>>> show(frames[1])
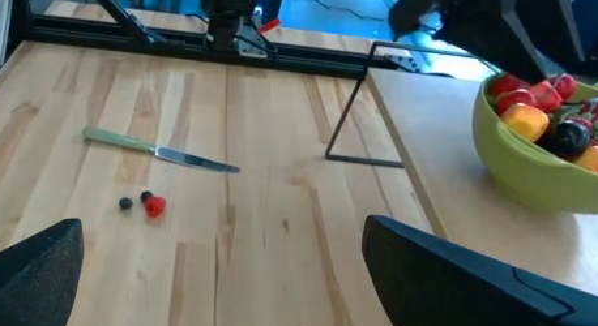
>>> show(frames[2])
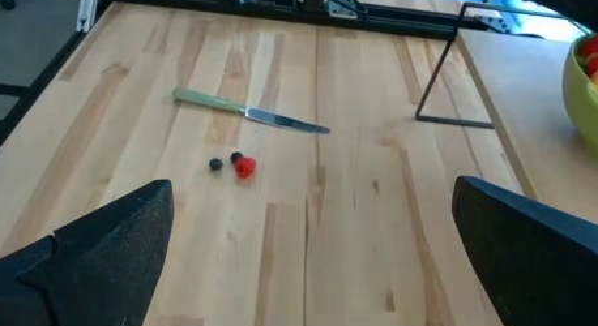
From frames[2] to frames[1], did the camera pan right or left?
right
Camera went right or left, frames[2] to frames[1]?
right
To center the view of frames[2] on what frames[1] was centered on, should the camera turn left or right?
right
